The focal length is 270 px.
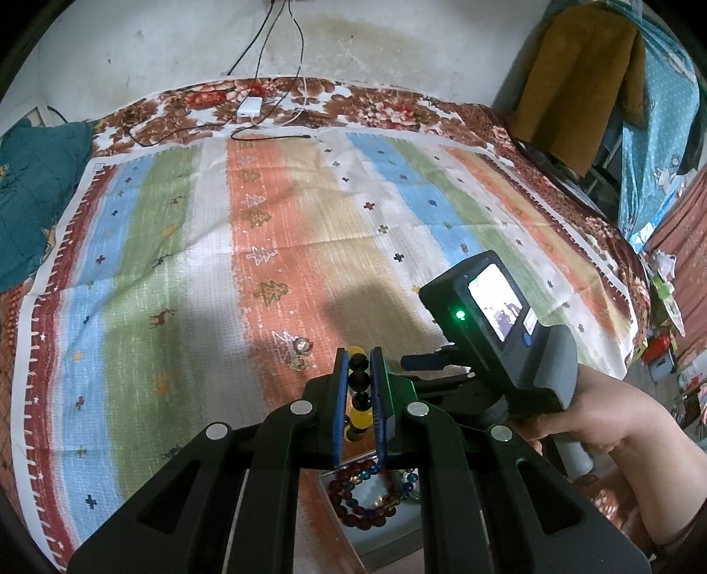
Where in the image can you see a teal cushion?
(31, 199)

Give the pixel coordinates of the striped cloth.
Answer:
(177, 265)

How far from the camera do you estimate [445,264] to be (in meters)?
0.407

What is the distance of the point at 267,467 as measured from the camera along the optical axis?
5.3 centimetres

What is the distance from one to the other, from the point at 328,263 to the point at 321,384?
0.277 meters

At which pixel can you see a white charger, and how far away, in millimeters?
[250, 106], 628 millimeters

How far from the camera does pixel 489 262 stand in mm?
180

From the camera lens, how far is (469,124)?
0.924 m

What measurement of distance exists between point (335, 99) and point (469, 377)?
2.984ft

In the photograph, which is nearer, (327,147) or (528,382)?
(528,382)

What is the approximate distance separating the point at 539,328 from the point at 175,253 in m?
0.409

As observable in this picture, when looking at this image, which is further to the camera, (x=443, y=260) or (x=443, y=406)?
(x=443, y=260)

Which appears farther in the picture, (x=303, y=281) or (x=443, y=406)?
(x=303, y=281)

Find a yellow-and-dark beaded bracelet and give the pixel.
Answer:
(358, 384)

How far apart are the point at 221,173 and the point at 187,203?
10.0cm

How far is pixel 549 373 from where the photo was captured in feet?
0.407

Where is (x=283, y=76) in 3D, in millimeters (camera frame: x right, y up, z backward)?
(-261, 750, -698)

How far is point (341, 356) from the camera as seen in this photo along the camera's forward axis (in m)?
0.112

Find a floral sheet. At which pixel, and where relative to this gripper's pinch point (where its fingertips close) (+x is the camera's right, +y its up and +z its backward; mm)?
(389, 111), offset (109, 668, -666)

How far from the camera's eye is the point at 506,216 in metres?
0.588

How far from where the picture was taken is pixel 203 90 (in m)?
0.599

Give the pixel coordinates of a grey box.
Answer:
[389, 537]

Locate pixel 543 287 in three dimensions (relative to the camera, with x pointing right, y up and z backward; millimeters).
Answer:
(370, 8, -452)
